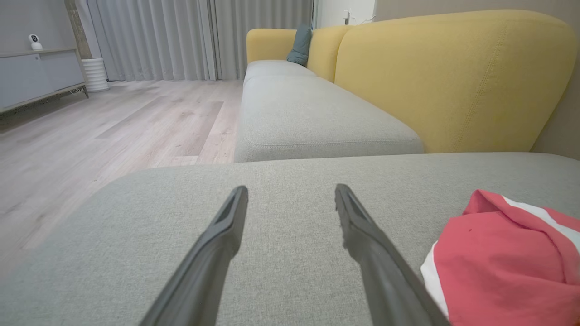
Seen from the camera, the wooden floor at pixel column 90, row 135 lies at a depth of 144 centimetres.
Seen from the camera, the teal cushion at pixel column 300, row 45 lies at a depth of 222 centimetres.
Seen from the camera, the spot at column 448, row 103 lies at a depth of 62 centimetres.
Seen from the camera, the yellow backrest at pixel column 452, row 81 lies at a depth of 60 centimetres.
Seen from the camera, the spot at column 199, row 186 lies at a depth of 34 centimetres.
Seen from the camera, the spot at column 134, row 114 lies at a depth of 185 centimetres.
